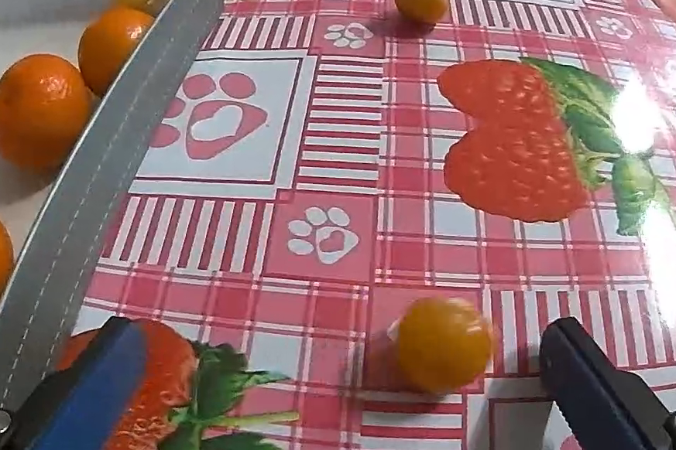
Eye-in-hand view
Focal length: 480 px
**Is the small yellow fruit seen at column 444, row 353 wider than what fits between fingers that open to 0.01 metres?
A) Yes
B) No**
A

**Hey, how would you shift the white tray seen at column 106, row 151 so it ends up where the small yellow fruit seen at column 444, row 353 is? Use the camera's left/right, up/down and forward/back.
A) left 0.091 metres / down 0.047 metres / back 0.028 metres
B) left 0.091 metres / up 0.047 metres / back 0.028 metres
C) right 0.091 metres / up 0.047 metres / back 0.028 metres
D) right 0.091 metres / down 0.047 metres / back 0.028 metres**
D

